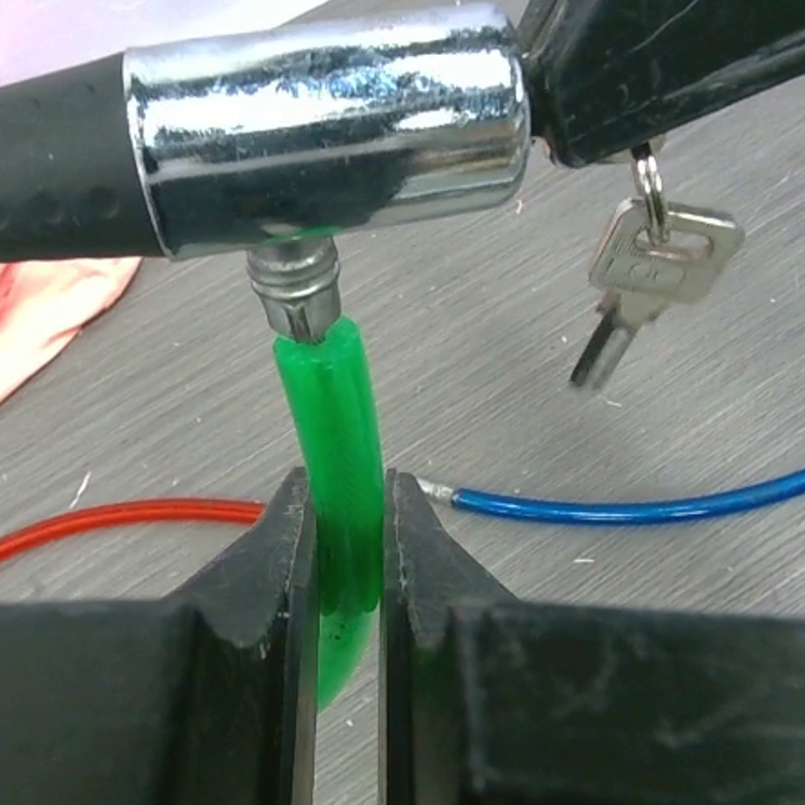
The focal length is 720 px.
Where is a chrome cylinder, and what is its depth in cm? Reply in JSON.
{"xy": [327, 129], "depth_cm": 6.6}
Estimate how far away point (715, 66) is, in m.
0.08
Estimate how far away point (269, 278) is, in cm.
8.1
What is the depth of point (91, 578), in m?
0.41
